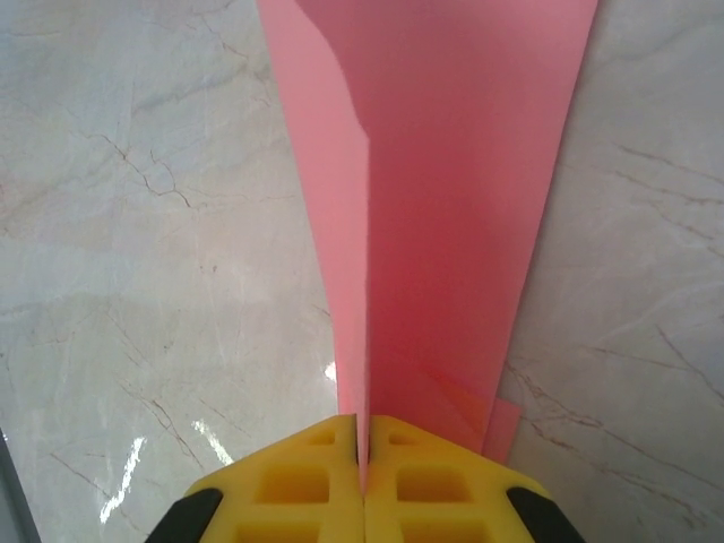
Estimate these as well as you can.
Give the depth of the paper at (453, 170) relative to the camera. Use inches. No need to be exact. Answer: approx. 4 inches
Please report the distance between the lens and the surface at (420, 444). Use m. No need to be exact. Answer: approx. 0.08 meters
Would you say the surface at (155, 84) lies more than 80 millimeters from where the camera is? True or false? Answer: true
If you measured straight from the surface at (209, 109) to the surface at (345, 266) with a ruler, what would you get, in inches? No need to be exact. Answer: approx. 3 inches
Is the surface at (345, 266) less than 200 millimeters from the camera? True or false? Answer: true
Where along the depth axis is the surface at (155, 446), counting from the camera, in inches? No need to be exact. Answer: approx. 6 inches
